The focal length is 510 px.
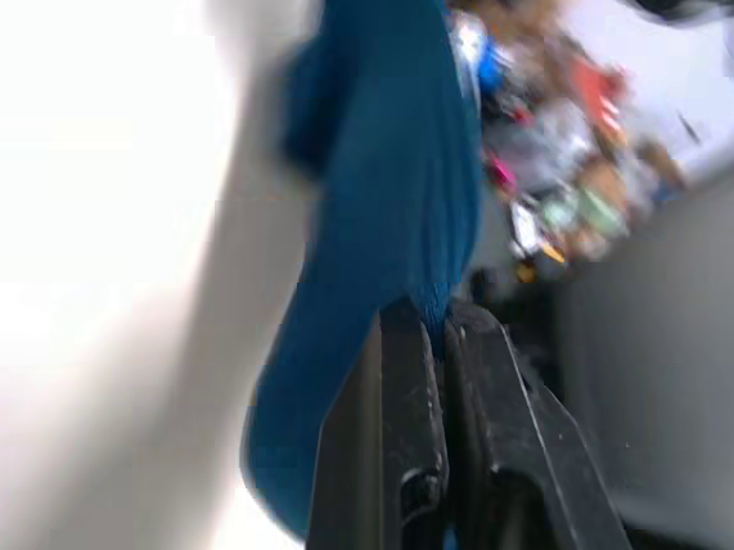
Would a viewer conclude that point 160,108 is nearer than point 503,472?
No

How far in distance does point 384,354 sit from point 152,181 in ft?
0.332

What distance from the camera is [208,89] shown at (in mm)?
168

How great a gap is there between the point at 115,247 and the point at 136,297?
0.014m

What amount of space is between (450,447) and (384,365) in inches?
0.54

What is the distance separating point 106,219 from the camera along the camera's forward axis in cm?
12.8

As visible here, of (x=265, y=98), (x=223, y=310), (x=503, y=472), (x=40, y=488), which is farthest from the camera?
(x=265, y=98)

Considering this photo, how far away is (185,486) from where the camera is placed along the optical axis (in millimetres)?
120

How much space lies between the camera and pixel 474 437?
0.199 ft

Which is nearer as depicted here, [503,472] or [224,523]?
[503,472]

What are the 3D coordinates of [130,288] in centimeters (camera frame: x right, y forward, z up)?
(-5.9, 12.7, -0.3)

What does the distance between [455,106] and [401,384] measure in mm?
72

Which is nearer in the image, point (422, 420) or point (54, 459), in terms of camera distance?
point (422, 420)

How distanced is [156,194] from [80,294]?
0.036m

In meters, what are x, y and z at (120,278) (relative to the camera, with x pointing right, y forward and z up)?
(-0.061, 0.126, -0.001)

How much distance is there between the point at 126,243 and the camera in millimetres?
131

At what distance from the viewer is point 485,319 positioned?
78mm

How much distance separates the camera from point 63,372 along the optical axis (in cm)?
11.0

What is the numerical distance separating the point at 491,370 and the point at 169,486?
0.087 meters

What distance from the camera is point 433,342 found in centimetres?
8.2

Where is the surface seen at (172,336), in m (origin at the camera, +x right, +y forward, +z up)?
(-0.049, 0.131, -0.015)

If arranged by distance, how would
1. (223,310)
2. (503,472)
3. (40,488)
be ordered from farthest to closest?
(223,310), (40,488), (503,472)

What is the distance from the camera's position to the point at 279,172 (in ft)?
0.592
